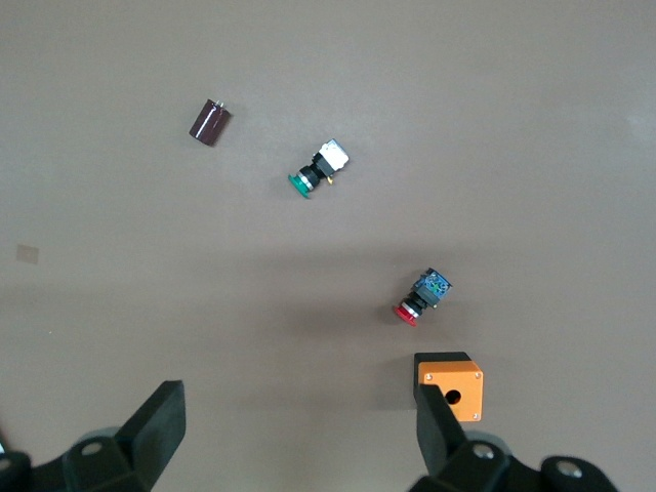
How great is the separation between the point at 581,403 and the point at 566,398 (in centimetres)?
2.5

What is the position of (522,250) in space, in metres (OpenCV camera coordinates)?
(0.266, 0.004, 0.549)

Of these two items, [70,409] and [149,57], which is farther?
[70,409]

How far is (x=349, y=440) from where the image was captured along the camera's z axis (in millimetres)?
595

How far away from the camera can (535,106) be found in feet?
1.699

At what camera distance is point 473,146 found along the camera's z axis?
20.70 inches

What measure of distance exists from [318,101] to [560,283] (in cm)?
41.9

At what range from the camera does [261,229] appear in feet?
1.782

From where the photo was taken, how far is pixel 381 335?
0.569 meters

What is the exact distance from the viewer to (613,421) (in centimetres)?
59.1

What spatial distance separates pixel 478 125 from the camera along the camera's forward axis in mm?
521

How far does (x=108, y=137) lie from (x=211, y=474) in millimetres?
513

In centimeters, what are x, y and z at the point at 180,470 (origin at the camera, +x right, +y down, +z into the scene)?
(-23.0, 34.3, 60.3)

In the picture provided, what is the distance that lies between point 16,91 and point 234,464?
602 millimetres

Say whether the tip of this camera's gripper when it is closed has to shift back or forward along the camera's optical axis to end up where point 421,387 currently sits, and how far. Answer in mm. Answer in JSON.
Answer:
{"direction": "back", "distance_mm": 26}

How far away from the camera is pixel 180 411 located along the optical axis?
14.9cm

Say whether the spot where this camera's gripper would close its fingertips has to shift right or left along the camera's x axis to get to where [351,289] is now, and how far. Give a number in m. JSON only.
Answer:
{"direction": "right", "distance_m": 0.039}

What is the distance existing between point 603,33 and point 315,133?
0.390 m

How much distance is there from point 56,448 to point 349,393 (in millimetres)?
451

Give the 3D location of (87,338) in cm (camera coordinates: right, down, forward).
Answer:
(-35.1, 13.2, 56.8)

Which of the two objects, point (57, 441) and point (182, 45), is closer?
point (182, 45)

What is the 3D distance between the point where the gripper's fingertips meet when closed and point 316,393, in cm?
44.7

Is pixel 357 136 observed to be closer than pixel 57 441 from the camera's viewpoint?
Yes

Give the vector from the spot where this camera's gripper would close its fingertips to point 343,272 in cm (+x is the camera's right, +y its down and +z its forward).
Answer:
(2.9, -2.6, 39.0)

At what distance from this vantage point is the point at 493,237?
0.546m
